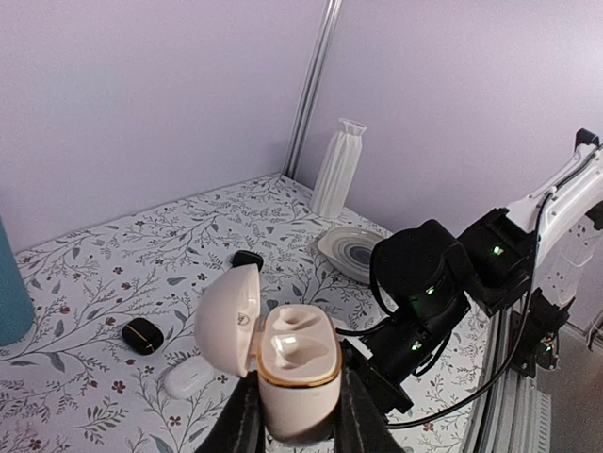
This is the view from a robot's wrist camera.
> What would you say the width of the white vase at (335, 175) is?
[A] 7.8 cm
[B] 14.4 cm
A
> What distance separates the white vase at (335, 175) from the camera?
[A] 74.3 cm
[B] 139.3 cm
A
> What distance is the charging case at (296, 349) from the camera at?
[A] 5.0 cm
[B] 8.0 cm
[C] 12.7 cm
B
